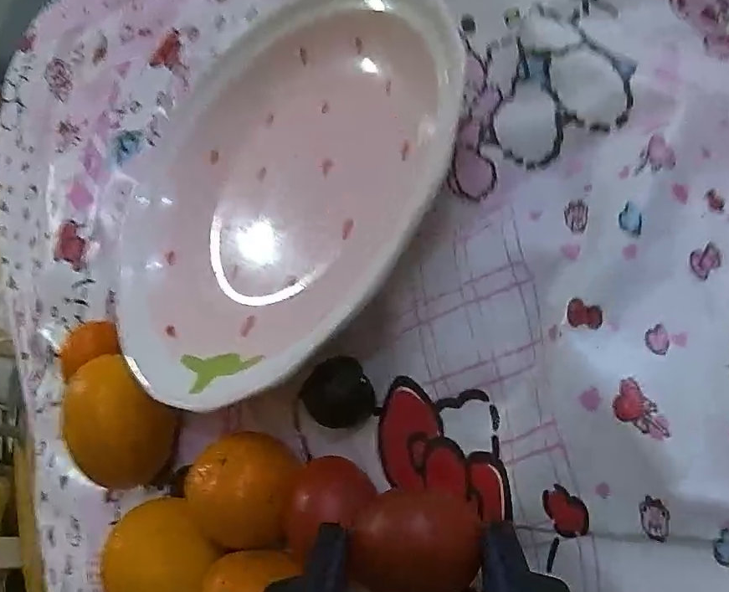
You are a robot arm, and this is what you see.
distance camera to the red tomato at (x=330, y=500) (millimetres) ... 142
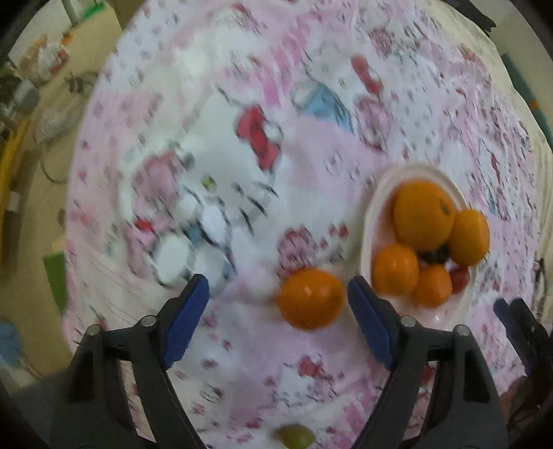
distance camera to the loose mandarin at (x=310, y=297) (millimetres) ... 119
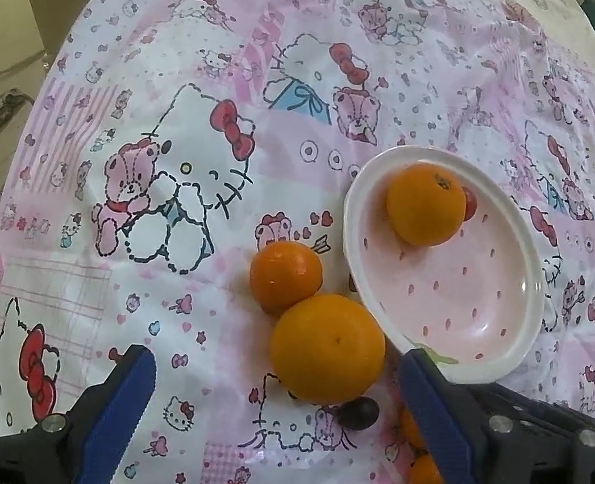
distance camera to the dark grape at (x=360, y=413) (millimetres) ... 201
